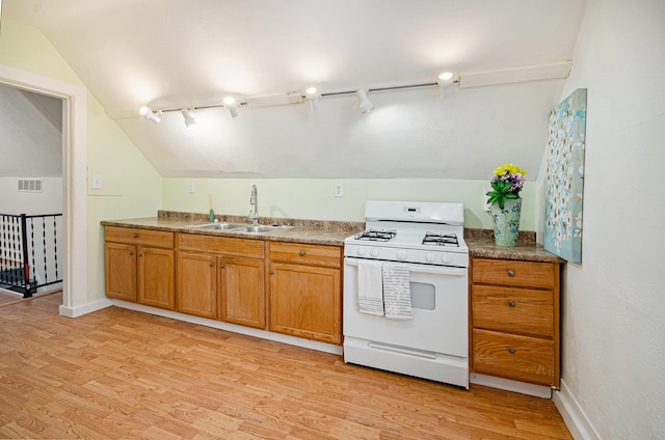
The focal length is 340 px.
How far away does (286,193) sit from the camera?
3.19 meters

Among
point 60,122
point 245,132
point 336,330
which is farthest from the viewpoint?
point 60,122

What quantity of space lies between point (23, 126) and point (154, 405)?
12.3 feet

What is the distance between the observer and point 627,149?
1268mm

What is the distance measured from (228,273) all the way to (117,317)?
128 cm

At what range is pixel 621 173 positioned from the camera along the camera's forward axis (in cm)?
130

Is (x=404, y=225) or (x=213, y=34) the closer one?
(x=213, y=34)

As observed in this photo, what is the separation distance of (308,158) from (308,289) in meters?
1.12

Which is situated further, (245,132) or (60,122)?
(60,122)

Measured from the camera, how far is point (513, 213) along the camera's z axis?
2.15 meters

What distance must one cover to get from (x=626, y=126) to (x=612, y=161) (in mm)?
155

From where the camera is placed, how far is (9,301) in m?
3.46

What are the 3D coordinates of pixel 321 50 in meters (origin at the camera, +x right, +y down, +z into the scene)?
(-0.07, -1.08, 2.17)

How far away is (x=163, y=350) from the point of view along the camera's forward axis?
2494 mm

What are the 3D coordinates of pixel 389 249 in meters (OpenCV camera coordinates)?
(0.36, 0.19, 2.15)

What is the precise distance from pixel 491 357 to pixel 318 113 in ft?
6.58

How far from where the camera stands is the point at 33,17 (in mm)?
2529

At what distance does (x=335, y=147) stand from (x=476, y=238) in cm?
129

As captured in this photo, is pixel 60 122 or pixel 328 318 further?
pixel 60 122

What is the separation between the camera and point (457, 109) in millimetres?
2236

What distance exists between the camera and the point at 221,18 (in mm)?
2145

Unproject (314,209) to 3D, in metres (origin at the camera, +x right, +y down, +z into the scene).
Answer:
(-0.16, -0.10, 3.08)

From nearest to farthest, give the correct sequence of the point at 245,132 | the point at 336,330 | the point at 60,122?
the point at 336,330 → the point at 245,132 → the point at 60,122
